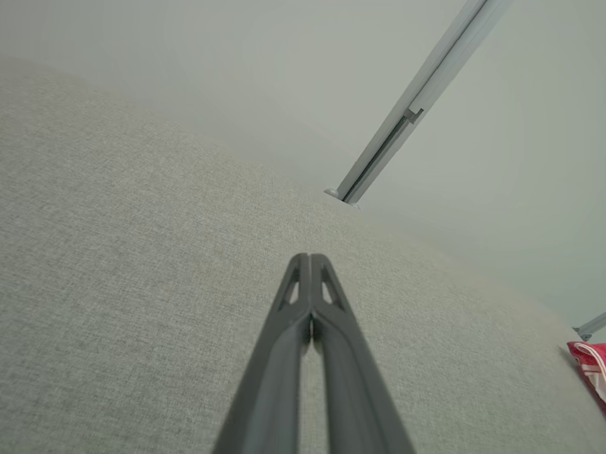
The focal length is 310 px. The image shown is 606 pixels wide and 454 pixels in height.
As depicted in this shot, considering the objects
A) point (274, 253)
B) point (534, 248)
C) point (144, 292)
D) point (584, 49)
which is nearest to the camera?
point (144, 292)

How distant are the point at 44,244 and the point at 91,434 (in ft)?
0.375

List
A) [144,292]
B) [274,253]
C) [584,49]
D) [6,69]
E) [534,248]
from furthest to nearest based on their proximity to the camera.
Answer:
[534,248], [584,49], [6,69], [274,253], [144,292]

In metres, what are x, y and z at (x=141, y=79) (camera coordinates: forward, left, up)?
(0.677, 0.343, 0.316)

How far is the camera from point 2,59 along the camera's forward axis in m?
0.346

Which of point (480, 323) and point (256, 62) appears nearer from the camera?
point (480, 323)

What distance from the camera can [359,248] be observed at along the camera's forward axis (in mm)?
358

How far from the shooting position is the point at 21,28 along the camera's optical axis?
62.8cm

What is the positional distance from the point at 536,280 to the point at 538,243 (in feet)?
0.517

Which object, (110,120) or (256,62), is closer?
(110,120)

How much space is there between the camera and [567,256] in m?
0.856

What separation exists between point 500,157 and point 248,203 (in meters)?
0.667

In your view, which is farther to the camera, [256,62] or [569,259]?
[569,259]

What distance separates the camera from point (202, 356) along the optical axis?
18.0 centimetres

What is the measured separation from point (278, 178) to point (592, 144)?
0.763 m

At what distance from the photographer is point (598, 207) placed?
29.91 inches

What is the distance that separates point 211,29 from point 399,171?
0.500 meters

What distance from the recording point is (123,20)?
615 mm

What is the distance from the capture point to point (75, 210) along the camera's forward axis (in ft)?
0.706

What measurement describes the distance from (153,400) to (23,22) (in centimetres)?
83.6

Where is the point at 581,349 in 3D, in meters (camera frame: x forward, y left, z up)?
(0.415, -0.410, -0.180)

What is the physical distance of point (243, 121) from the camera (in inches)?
28.26

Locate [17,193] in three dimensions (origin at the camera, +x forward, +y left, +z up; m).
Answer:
(0.205, 0.186, 0.022)
